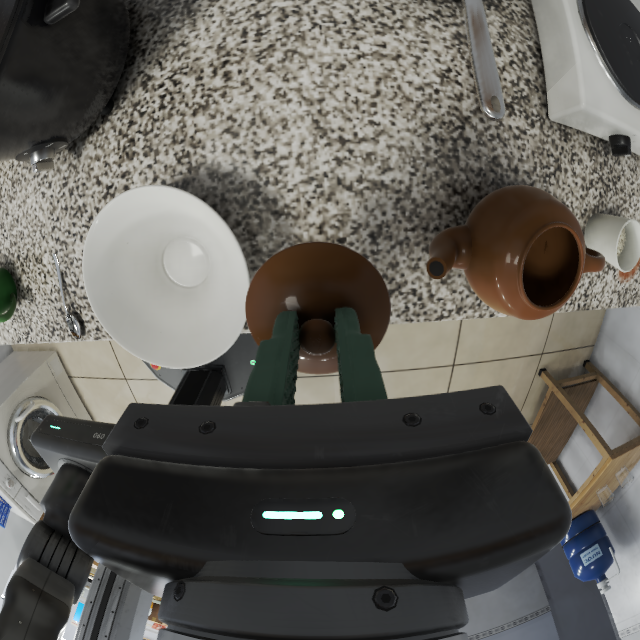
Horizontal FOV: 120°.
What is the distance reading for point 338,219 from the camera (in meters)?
0.317

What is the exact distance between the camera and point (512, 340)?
1301 mm

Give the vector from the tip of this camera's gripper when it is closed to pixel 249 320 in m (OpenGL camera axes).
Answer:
(-0.040, 0.003, -0.014)

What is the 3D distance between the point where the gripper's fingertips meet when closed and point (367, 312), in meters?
0.029

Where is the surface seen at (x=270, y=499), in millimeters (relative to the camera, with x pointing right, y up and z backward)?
(-9, -34, -50)

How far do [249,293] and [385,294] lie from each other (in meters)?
0.077

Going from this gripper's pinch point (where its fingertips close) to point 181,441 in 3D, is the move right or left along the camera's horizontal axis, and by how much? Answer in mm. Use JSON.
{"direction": "left", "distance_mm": 32}

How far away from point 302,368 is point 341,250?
78 mm

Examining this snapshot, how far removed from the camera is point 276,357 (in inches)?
4.70

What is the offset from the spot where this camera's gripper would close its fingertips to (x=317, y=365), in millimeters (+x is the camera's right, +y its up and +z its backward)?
(0, -25, -22)

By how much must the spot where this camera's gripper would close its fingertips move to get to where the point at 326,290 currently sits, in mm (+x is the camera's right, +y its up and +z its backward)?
(5, 18, 5)

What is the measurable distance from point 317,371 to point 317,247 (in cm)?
7.9

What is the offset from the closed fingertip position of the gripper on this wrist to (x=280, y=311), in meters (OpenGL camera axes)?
(-0.020, 0.008, -0.001)

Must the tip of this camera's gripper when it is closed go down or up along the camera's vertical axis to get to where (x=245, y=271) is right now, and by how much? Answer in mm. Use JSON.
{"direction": "up", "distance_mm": 45}

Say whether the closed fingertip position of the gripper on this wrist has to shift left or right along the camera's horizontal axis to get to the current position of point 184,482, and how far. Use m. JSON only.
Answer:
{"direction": "left", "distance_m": 0.027}

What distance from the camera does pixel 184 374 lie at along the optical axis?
1.036m

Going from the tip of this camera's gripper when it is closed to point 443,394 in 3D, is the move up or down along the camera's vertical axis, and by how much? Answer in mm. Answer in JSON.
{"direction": "down", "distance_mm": 17}

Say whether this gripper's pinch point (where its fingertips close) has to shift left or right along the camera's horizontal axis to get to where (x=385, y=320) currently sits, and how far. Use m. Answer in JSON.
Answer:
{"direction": "right", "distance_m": 0.040}

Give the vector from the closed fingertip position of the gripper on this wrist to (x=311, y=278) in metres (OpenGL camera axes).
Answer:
(-0.003, 0.025, 0.006)

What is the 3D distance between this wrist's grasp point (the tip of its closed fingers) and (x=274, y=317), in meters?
0.024
